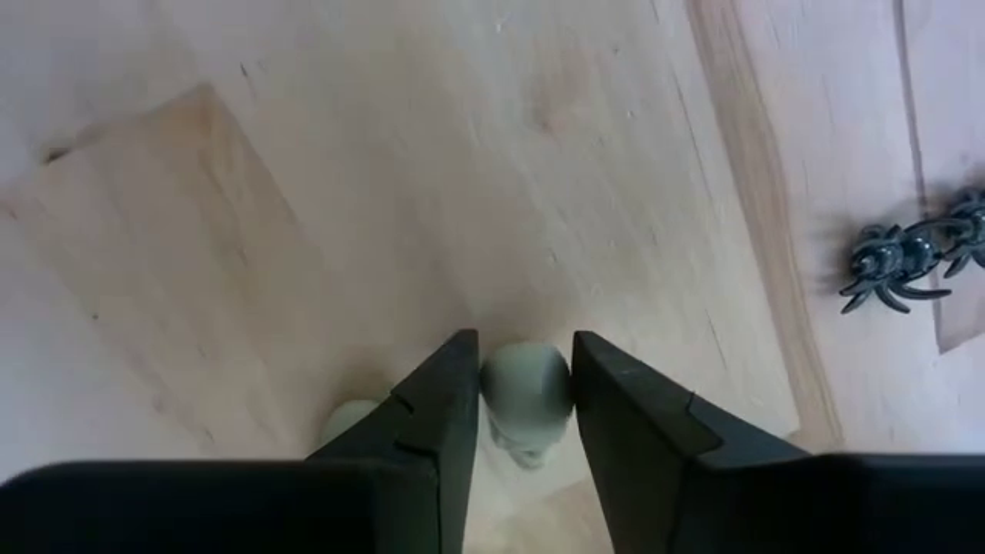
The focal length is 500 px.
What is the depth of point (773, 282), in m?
0.121
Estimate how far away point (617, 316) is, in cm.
11.7
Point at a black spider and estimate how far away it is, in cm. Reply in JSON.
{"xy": [965, 236], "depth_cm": 12.1}
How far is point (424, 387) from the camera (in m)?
0.077
